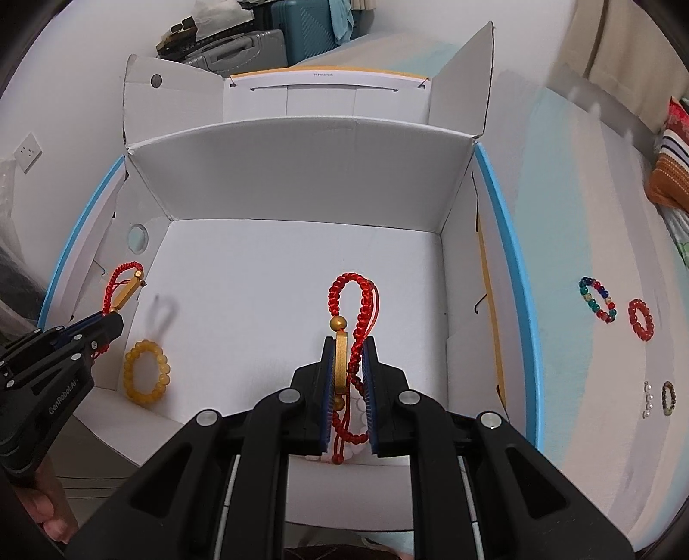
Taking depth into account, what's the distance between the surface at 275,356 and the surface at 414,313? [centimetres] 12.5
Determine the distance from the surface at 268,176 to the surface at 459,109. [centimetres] 19.8
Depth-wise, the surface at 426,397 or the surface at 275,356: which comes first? surface at 426,397
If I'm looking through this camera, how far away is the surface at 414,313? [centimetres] 22.8
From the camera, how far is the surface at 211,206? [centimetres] 25.8
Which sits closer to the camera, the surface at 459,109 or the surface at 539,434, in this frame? surface at 539,434
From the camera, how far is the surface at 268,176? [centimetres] 22.3
